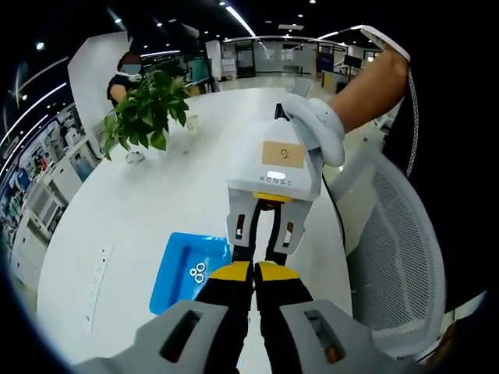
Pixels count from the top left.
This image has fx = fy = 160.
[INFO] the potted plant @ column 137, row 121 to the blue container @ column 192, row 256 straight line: 446 millimeters
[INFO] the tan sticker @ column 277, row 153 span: 25 millimeters
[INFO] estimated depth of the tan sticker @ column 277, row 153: 98 millimeters
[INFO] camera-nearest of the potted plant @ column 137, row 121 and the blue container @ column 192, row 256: the blue container
